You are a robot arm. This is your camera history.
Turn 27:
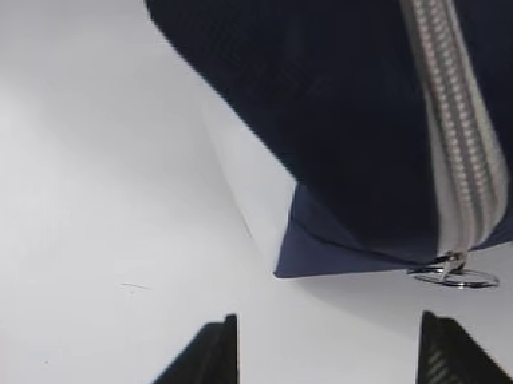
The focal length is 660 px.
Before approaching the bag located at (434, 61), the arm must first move 0.021 m right and 0.051 m up.
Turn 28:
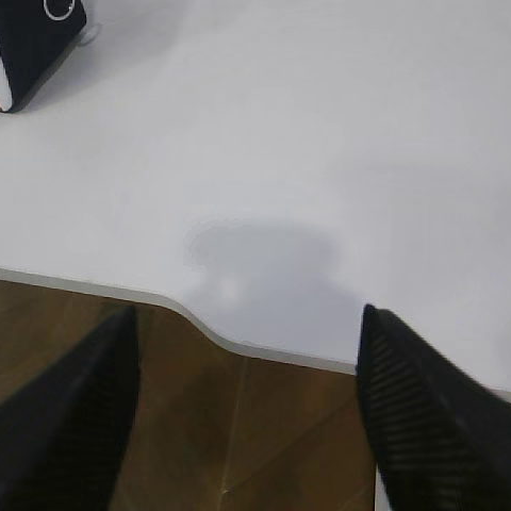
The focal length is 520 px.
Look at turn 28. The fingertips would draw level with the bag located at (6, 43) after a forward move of 0.328 m.
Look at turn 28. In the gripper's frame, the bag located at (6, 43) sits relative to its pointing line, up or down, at 0.041 m up.
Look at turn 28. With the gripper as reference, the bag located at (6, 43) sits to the left.
